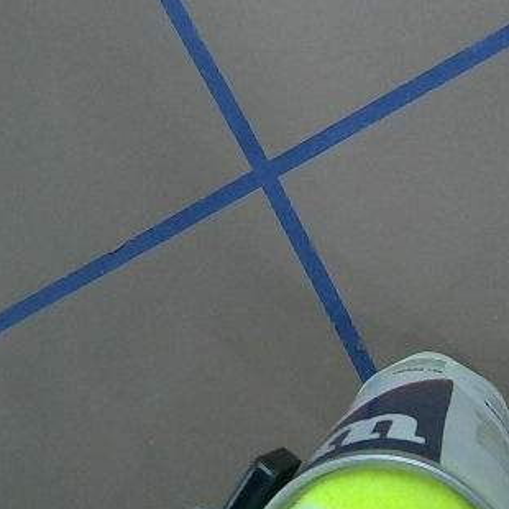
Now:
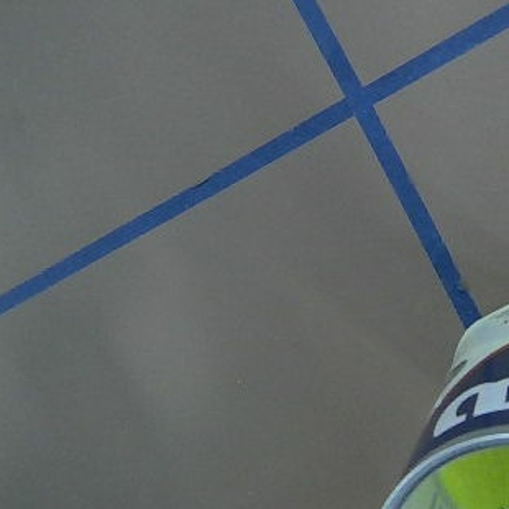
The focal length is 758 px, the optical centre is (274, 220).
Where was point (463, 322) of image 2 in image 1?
[361, 378]
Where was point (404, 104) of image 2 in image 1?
[306, 176]
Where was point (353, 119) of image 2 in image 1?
[260, 190]
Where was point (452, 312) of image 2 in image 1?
[351, 370]
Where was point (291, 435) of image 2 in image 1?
[202, 495]
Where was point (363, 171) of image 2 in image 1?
[269, 238]
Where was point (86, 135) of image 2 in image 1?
[6, 203]
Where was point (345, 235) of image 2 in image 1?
[253, 299]
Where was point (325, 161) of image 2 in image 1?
[234, 229]
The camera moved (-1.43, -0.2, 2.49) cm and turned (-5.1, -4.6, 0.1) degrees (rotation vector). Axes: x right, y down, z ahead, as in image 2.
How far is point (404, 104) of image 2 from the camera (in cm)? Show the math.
Same point in image 1: (306, 176)
Lens distortion: small
Corrected for the turn = (306, 176) rotated by (5.1, 4.6, -0.1) degrees = (368, 107)
Parallax in x = 368 - 404 = -36 px
Pixels from centre = 368 - 274 = 94 px
Depth = (focal length * move right - pixels from centre * move ahead) / parallax = (758 * (-1.43) - 94 * 2.49) / (-36) = (-1083.94 - 234.06) / (-36) = -1318 / (-36) = 36.6 cm
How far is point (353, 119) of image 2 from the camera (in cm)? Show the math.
Same point in image 1: (260, 190)
Lens distortion: small
Corrected for the turn = (260, 190) rotated by (5.1, 4.6, -0.1) degrees = (321, 122)
Parallax in x = 321 - 353 = -32 px
Pixels from centre = 321 - 274 = 47 px
Depth = (focal length * move right - pixels from centre * move ahead) / parallax = (758 * (-1.43) - 47 * 2.49) / (-32) = (-1083.94 - 117.03) / (-32) = -1200.97 / (-32) = 37.5 cm
